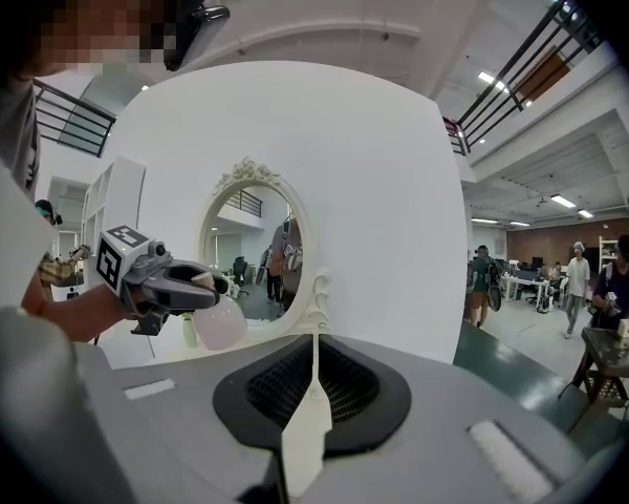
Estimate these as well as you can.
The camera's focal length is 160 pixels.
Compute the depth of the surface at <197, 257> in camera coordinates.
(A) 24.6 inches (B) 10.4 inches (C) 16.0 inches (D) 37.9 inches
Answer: (A)
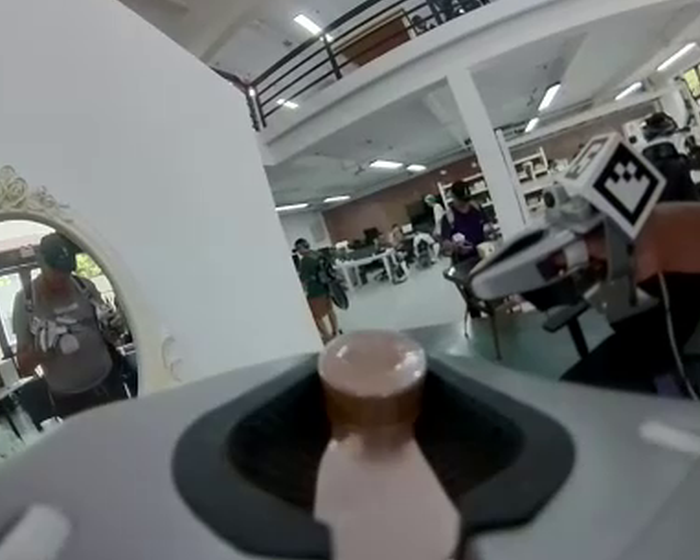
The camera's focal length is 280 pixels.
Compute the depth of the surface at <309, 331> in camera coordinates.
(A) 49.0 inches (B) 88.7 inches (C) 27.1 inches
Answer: (A)
